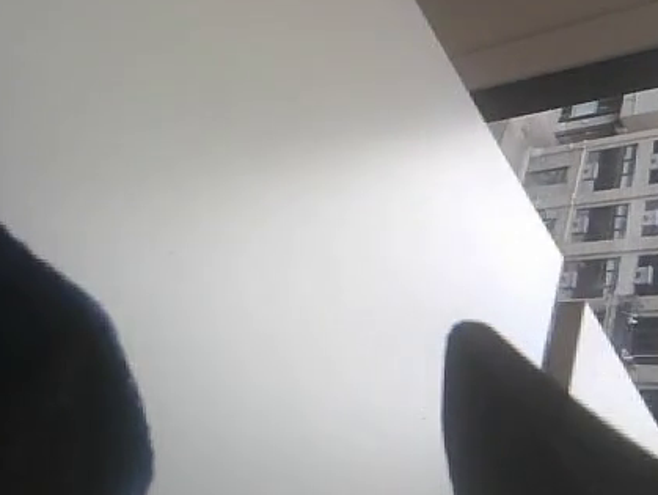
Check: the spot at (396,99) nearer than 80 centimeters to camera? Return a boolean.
true
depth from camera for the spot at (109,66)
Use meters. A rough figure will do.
0.30 meters
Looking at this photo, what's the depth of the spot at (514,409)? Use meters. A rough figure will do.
0.09 meters
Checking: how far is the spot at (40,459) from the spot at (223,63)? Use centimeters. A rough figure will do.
29 centimeters
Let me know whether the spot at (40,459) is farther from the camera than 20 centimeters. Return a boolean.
false
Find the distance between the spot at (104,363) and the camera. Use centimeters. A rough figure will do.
11 centimeters
